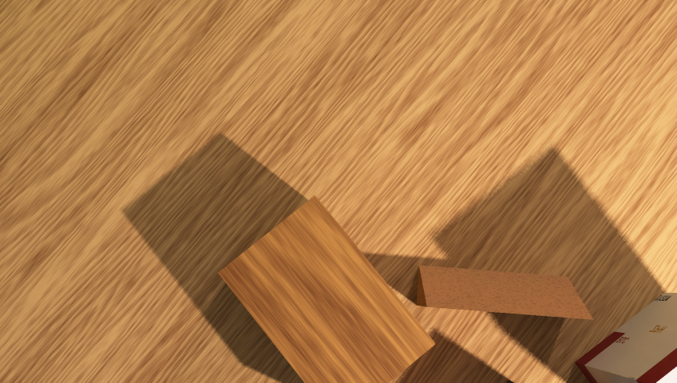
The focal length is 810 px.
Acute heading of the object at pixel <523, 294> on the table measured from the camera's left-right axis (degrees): 4°
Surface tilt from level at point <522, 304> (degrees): 65°
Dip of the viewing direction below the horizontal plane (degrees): 83°
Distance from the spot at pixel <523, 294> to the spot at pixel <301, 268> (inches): 6 inches
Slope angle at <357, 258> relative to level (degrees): 0°
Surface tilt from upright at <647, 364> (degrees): 0°
